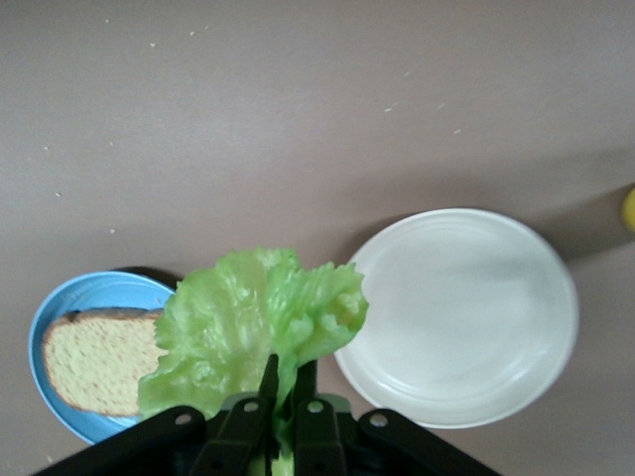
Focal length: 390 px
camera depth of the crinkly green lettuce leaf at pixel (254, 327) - 148 mm
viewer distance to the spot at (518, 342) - 336 mm
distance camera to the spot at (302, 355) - 136 mm
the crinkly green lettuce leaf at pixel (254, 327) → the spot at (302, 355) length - 24 mm
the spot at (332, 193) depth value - 334 mm
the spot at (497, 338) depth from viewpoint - 340 mm
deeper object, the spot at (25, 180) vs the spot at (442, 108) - the spot at (25, 180)
